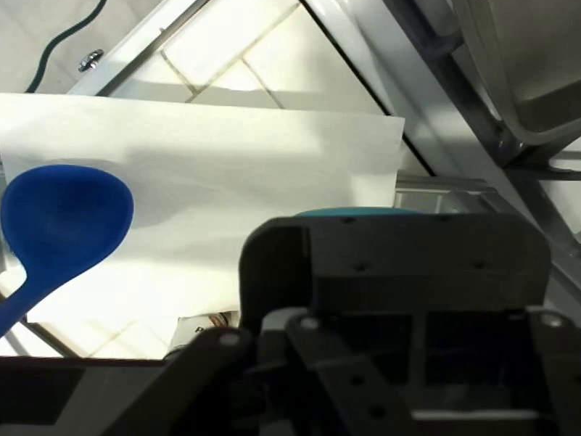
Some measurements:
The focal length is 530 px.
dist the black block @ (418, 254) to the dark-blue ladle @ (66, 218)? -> That's roughly 302 millimeters.
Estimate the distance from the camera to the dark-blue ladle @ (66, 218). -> 375 millimeters.
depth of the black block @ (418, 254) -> It's about 140 millimeters away.
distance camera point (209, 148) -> Maybe 386 millimeters.
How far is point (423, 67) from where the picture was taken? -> Looks like 417 millimeters.
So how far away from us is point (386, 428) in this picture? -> Around 82 millimeters.
